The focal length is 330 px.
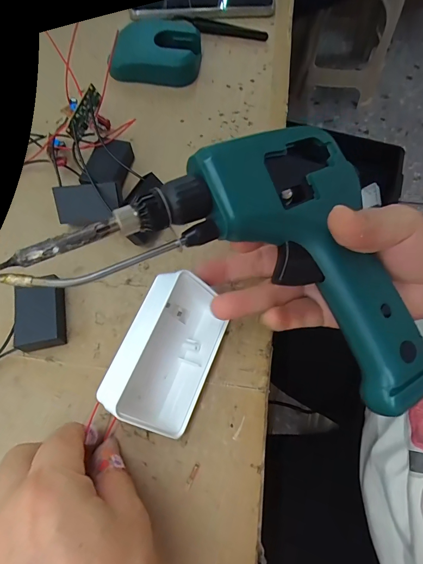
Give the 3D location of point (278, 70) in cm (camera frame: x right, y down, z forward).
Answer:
(7.0, -22.0, 34.7)

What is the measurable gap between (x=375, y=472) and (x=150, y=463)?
0.209 m

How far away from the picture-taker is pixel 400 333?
184 mm

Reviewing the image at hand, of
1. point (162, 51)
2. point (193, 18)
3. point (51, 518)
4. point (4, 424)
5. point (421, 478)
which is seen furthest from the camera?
point (193, 18)

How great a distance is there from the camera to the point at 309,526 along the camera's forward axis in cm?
39.1

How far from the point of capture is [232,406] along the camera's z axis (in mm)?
220

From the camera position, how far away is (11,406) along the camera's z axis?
8.75 inches

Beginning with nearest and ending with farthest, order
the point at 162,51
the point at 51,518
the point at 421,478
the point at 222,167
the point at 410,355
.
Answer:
the point at 51,518 < the point at 222,167 < the point at 410,355 < the point at 421,478 < the point at 162,51

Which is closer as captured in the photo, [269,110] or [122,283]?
[122,283]

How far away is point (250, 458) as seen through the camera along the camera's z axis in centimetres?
20.8

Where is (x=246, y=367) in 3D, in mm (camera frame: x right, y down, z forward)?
(24, 59, 230)

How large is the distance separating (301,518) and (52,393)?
1.125 ft

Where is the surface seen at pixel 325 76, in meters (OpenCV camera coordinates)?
(0.476, -0.858, 1.399)

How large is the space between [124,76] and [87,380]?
0.990 feet

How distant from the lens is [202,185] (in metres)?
0.161

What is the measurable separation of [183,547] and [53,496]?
0.315ft

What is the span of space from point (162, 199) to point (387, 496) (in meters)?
0.305

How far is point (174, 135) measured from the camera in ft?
1.032

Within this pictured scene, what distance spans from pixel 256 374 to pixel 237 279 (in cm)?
6.7

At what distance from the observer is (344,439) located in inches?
17.58

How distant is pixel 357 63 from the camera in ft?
5.069

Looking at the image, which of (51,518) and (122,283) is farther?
(122,283)
